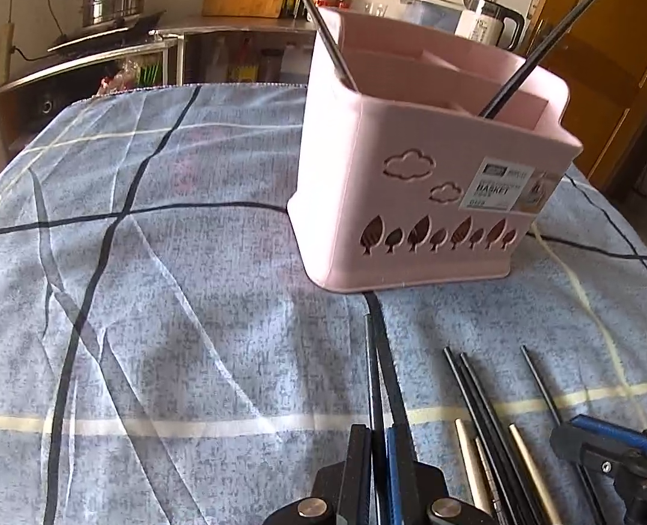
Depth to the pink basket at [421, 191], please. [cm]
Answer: 17.6 cm
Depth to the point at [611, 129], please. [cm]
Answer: 125.7 cm
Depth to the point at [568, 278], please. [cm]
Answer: 24.7 cm
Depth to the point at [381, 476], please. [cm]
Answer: 10.2 cm
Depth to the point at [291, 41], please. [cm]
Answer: 125.2 cm
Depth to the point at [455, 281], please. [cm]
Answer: 22.2 cm
